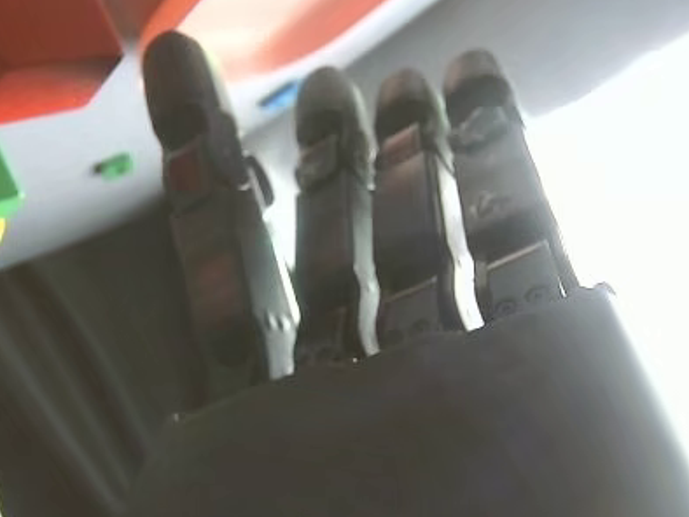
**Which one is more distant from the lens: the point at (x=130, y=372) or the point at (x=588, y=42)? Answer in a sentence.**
The farther one is the point at (x=130, y=372).

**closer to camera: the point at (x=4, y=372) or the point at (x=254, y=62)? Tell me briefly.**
Should be the point at (x=254, y=62).

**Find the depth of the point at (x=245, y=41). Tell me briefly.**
312 mm.

